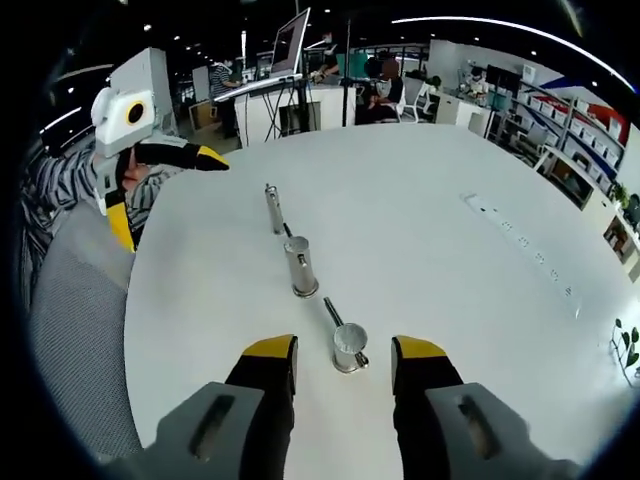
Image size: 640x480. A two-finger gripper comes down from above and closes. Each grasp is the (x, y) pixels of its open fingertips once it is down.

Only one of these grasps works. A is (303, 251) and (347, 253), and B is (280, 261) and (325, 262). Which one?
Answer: B

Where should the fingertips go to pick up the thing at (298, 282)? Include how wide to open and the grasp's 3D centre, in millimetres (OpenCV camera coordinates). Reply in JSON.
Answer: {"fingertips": [[279, 268], [323, 264]], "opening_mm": 41, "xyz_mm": [-29, 20, 188]}

